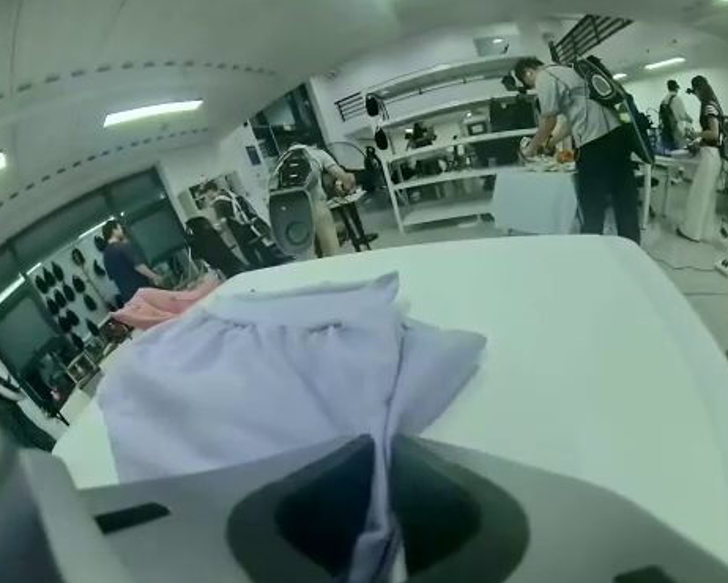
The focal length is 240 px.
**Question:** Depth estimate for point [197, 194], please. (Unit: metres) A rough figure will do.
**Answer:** ~3.40 m

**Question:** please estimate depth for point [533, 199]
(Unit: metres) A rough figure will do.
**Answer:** ~1.53 m

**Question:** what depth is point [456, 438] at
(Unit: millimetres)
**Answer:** ~99 mm

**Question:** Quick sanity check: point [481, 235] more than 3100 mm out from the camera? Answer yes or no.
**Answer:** No

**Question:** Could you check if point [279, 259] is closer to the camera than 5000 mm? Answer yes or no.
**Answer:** Yes

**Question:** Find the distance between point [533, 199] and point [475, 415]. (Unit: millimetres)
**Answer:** ~2045 mm

